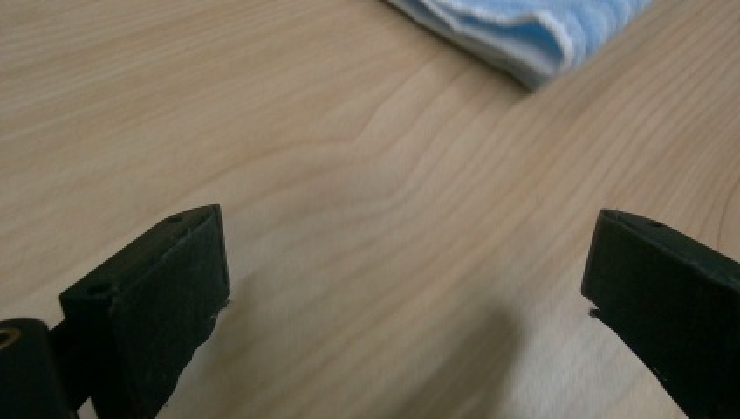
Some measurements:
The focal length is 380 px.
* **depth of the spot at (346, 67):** 15 centimetres
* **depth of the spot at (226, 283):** 9 centimetres
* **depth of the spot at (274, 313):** 11 centimetres
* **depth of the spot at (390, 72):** 15 centimetres
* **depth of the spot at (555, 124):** 15 centimetres
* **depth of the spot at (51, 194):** 11 centimetres
